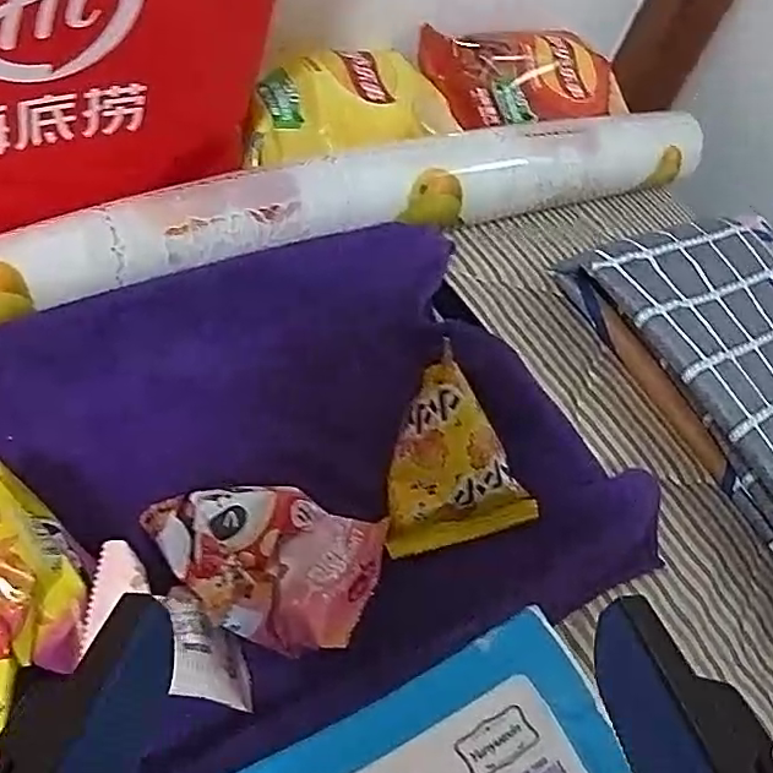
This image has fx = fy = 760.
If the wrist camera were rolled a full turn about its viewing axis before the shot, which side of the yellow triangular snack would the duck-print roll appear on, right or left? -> left
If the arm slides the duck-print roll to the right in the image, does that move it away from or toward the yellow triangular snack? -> toward
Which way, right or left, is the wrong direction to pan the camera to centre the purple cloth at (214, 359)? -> right
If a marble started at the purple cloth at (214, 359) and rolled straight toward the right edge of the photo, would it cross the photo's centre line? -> yes
